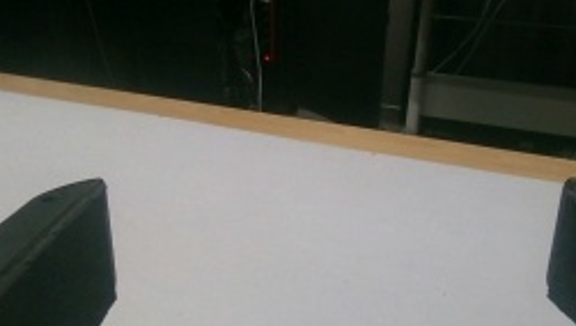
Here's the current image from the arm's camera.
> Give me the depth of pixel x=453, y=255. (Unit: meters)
Maybe 0.277 meters.
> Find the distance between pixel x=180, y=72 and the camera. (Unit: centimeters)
It's about 177.2 centimeters away.
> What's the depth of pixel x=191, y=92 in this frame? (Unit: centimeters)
It's roughly 180.7 centimeters from the lens.
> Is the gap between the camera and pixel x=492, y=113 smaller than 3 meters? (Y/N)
Y
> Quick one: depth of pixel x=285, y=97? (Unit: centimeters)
Depth: 245.1 centimeters.
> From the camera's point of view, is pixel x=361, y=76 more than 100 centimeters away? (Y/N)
Y
